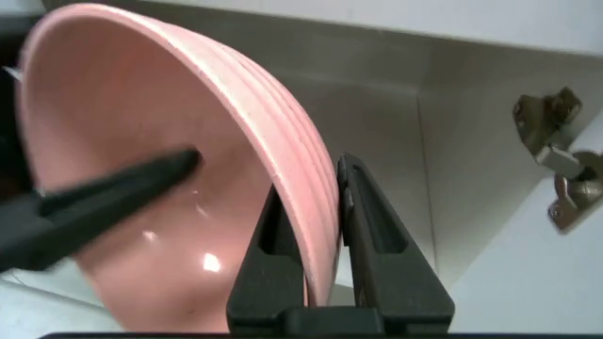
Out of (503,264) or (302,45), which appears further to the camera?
(302,45)

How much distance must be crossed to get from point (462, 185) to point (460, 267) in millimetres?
90

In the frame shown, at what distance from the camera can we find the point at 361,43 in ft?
1.98

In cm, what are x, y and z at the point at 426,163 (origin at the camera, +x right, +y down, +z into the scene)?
(20.2, -1.3, 48.6)

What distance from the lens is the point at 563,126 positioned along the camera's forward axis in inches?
7.31

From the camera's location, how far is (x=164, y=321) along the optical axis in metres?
0.15

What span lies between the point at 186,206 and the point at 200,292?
0.152 feet

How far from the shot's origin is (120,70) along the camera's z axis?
0.13 meters

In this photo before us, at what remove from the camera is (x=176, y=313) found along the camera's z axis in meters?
0.15

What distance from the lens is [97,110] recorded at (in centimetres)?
14.0

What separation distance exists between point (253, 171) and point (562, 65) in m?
0.21

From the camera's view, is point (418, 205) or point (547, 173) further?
point (418, 205)

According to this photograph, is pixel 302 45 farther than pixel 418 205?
Yes

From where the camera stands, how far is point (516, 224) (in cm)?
22.3

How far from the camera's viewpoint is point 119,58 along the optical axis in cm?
12.1

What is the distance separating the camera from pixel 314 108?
0.59 metres

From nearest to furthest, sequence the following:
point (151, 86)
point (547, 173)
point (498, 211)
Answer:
point (151, 86) → point (547, 173) → point (498, 211)

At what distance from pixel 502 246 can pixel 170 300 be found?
0.24 meters

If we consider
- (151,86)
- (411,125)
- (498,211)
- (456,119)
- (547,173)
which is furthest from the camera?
(411,125)

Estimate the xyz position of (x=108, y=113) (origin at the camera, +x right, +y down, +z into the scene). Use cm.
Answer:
(-9.0, -2.8, 14.3)

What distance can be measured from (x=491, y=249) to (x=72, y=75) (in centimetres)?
30.1

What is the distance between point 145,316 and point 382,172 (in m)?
0.39

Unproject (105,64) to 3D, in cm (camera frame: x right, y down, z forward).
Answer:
(-7.9, -4.4, 12.3)
